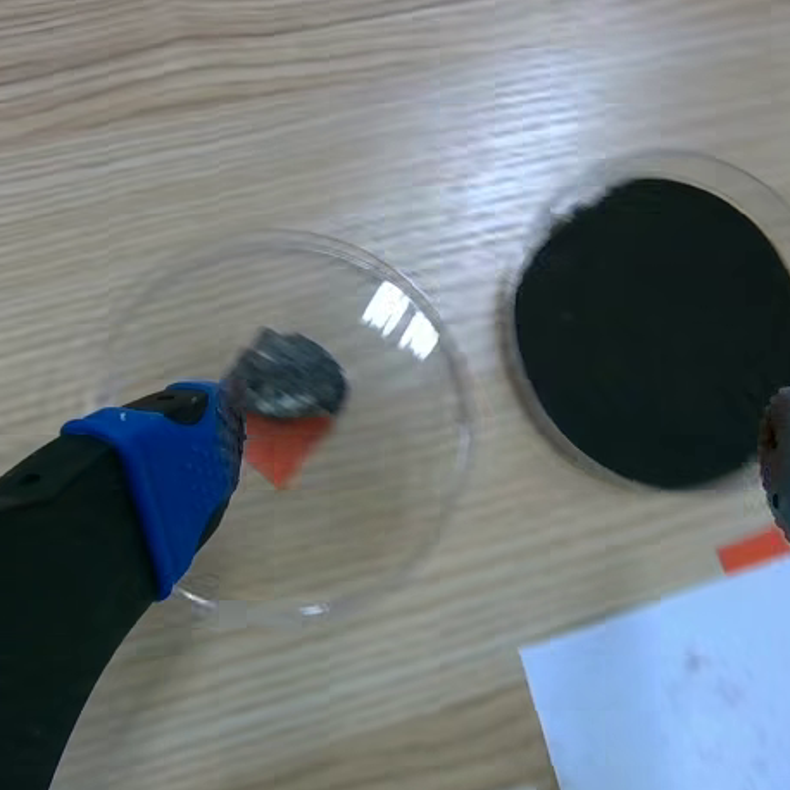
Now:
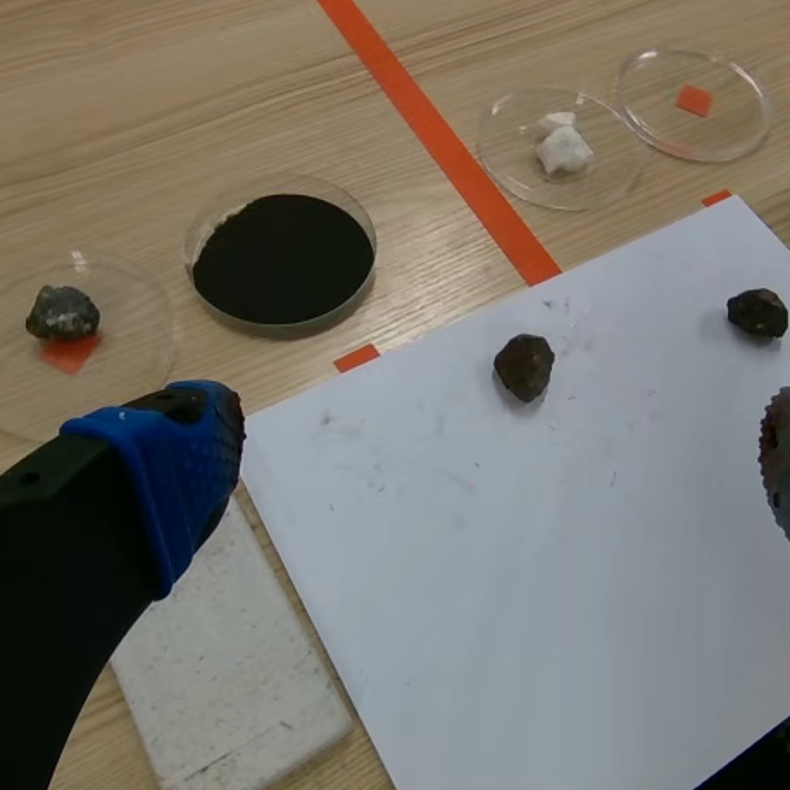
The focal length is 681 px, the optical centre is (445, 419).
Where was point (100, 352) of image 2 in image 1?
[333, 450]
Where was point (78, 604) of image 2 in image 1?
on the gripper
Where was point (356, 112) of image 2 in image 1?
out of view
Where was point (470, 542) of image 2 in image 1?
out of view
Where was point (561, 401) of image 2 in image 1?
out of view
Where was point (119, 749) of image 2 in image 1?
out of view
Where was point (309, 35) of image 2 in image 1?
out of view
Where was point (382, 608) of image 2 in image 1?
out of view
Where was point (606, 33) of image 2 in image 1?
out of view
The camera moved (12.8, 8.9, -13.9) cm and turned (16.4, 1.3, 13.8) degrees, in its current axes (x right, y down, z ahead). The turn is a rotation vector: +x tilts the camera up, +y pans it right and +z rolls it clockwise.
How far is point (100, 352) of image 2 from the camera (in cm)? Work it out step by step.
Same point in image 1: (333, 450)
Lens distortion: small
Without the rotation = (333, 450) rotated by (-16.4, -1.3, -13.8) degrees = (346, 683)
Parallax in y = 683 - 352 = 331 px
Pixels from centre = 683 - 419 = 264 px
Depth = (focal length * move down - pixels from centre * move ahead) / parallax = (681 * 8.9 - 264 * (-13.9)) / 331 = (6060.9 - (-3669.6)) / 331 = 9730.5 / 331 = 29.4 cm
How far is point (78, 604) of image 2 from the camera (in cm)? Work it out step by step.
Same point in image 1: it moves with the camera, so can't triangulate
Depth by eye: about 8.1 cm
